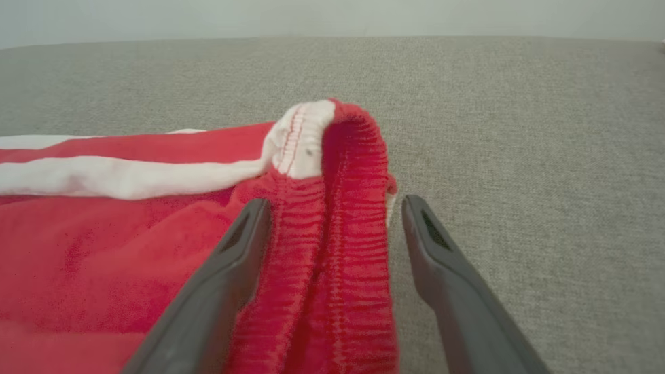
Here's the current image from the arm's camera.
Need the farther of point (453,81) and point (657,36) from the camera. point (657,36)
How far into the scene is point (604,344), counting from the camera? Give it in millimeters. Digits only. 104
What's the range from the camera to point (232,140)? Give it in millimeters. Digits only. 148
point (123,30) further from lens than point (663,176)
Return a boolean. True
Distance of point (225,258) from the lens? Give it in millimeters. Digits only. 83
